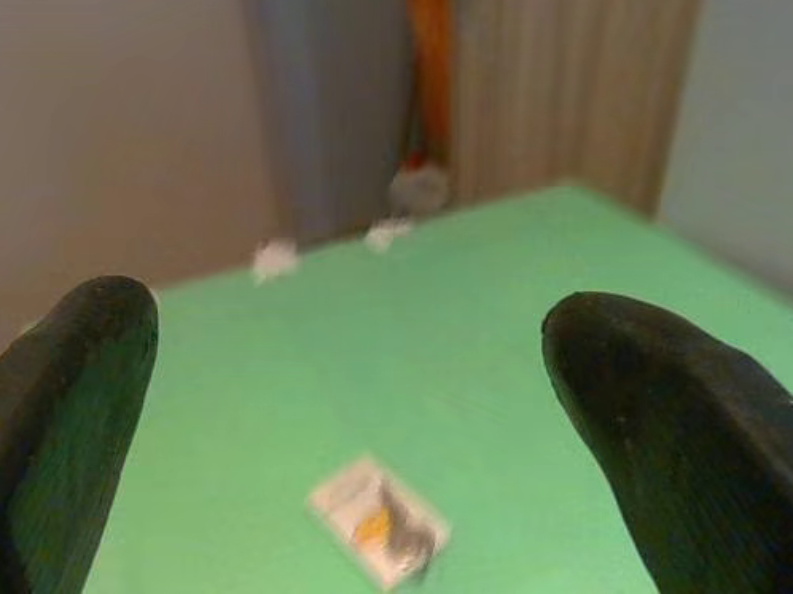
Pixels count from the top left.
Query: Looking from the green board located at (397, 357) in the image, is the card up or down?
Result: Down
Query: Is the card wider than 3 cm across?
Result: Yes
